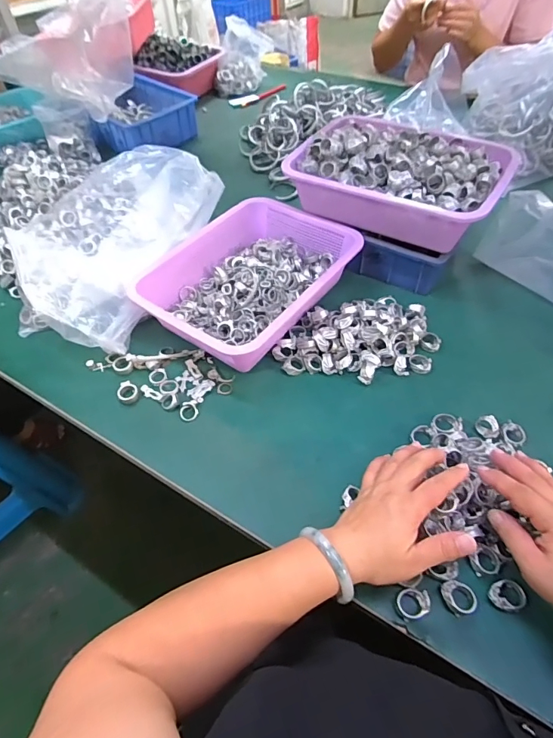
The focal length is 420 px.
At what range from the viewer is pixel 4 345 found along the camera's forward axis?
61.2 centimetres

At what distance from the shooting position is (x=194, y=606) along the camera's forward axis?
0.314 meters

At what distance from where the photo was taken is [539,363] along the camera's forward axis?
564 mm

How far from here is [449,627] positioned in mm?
380

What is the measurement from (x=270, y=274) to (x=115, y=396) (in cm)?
27.7

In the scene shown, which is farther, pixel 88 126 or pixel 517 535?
pixel 88 126

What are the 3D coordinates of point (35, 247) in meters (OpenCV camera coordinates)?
(-0.343, -0.172, 0.600)

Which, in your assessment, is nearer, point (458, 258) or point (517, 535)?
point (517, 535)

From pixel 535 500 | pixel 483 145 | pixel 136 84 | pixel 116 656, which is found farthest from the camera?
pixel 136 84

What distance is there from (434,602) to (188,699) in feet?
0.748

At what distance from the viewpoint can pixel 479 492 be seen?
42.5 cm

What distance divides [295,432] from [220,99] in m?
1.041

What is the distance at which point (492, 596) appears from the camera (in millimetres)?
382

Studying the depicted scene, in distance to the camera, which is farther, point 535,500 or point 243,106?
point 243,106

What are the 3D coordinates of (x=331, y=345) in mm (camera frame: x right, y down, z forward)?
(74, -32, 569)

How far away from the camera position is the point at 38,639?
0.991 metres

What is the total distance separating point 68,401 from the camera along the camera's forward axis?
542 mm

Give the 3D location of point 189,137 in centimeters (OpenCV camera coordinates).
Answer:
(-20.9, -55.5, 101.2)

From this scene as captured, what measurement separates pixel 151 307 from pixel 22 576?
944mm

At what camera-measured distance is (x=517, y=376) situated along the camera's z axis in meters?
0.543

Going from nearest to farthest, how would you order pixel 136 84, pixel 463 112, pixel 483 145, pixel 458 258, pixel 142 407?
pixel 142 407 < pixel 483 145 < pixel 458 258 < pixel 463 112 < pixel 136 84

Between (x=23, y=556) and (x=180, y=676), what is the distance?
104.0 cm

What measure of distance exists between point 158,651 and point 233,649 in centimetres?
5.4
